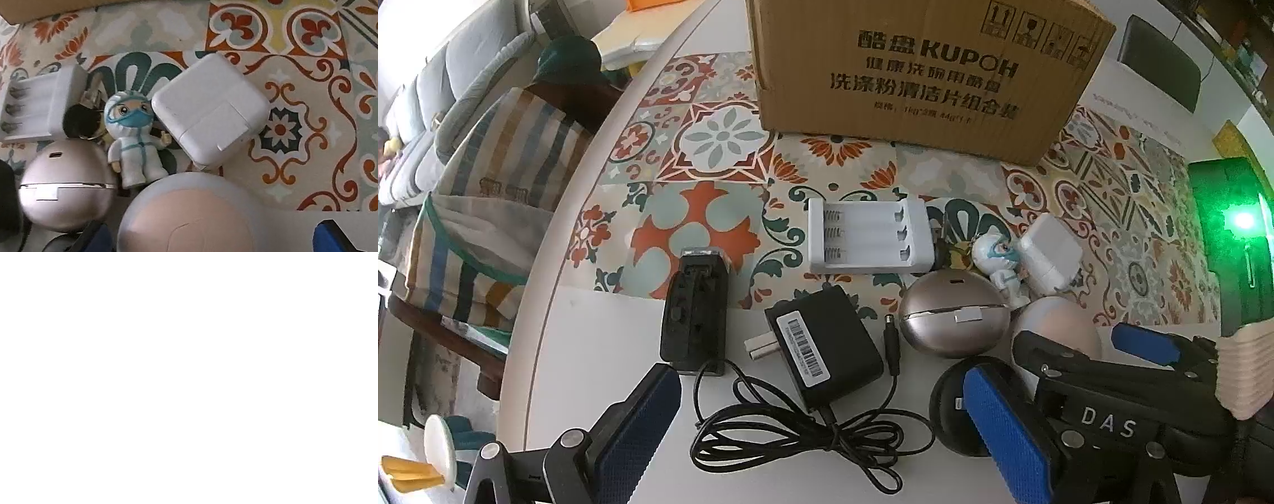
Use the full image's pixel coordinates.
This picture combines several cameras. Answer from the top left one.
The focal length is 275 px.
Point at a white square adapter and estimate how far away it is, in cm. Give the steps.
Position in the image: (212, 106)
Edges: (175, 139), (248, 80)
Apparent span = √((248 − 175)² + (139 − 80)²) = 94 px
Physical span ≈ 4.4 cm
Depth = focal length × physical span / apparent span = 275 × 4.4 / 94 = 12.9 cm
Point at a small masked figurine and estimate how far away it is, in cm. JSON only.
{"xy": [133, 136], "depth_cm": 13.1}
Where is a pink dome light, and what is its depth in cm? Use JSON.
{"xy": [189, 247], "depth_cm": 10.3}
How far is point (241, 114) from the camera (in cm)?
12.0
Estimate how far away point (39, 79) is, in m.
0.165
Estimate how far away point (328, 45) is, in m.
0.158
